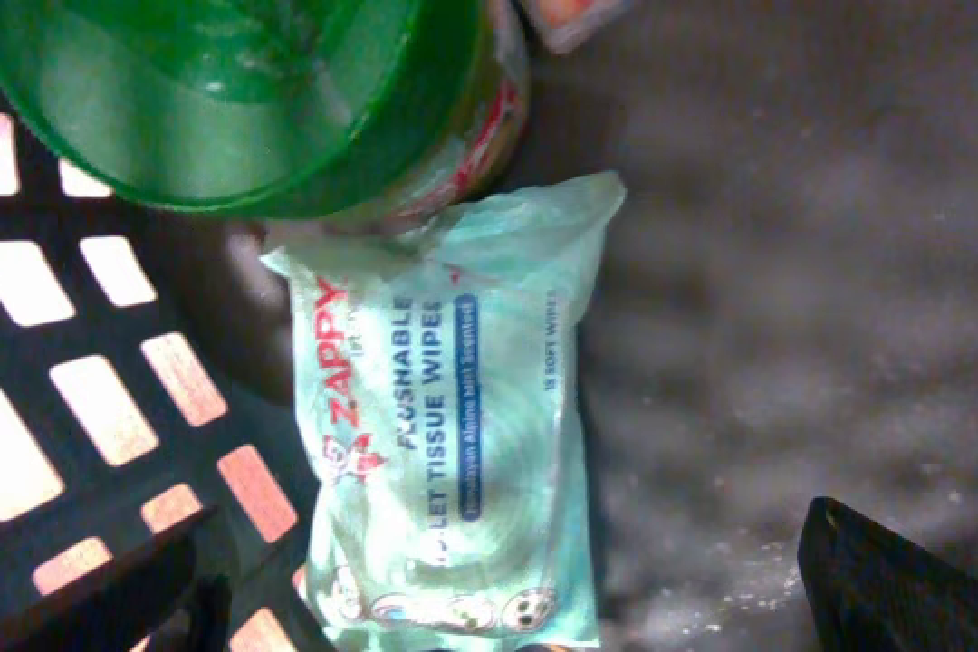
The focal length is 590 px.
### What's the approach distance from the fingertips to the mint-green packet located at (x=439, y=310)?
36 millimetres

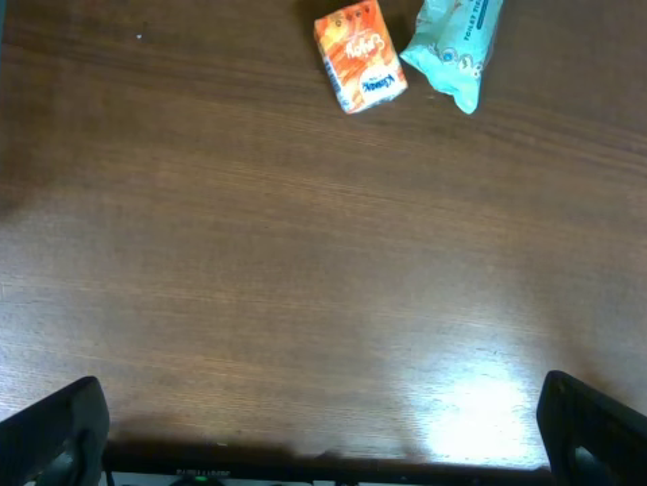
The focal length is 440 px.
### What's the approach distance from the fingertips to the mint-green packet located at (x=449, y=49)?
299 millimetres

